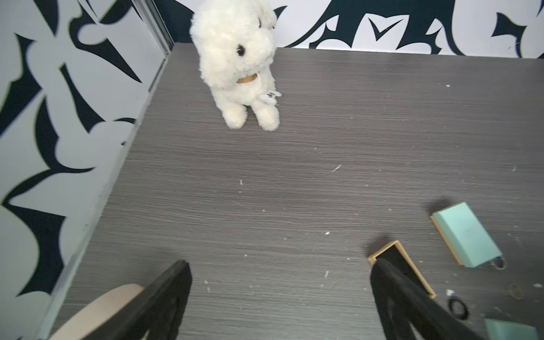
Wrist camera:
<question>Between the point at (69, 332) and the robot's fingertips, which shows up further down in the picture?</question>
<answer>the point at (69, 332)</answer>
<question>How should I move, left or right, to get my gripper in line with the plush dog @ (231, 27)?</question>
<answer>left</answer>
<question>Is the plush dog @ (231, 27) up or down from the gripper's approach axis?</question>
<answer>up</answer>
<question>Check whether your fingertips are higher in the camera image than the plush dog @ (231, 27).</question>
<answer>no</answer>
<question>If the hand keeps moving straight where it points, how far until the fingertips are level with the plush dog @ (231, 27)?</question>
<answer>23 cm</answer>
